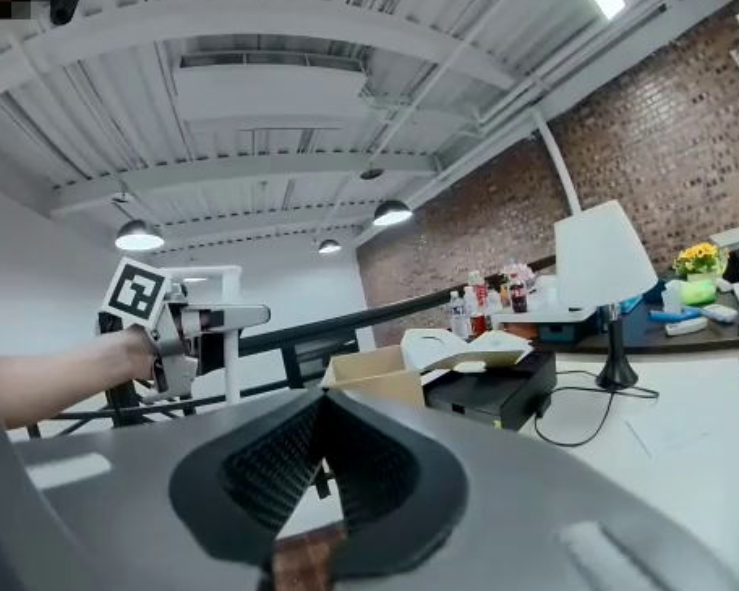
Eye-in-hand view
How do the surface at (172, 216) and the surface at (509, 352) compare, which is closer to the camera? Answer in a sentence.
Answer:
In the comparison between the surface at (172, 216) and the surface at (509, 352), the closer to the camera is the surface at (509, 352).
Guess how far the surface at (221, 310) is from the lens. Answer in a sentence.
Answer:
The surface at (221, 310) has a depth from the camera of 0.25 m.
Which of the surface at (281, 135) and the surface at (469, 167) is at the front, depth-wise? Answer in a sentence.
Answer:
Checking the surface at (281, 135) against the surface at (469, 167), the one with less depth is the surface at (281, 135).
